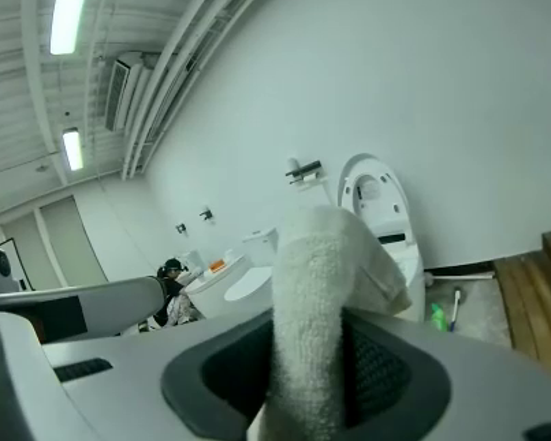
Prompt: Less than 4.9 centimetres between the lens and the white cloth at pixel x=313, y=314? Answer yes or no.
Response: No

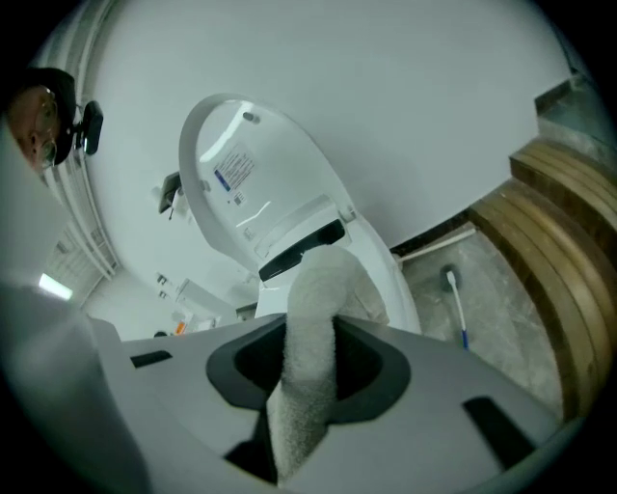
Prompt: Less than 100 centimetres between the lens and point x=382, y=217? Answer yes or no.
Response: Yes

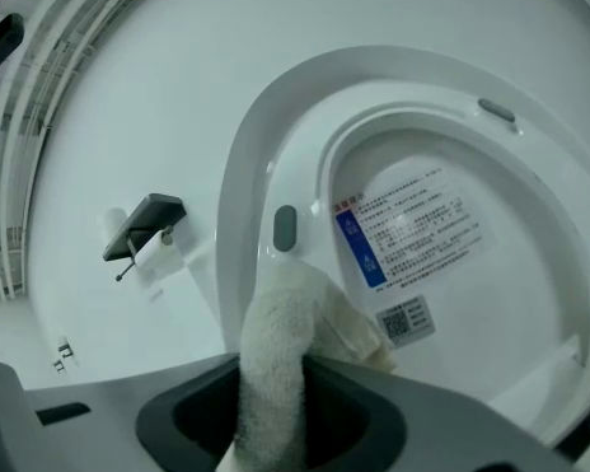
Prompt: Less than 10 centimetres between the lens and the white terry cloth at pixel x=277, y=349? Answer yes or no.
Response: Yes

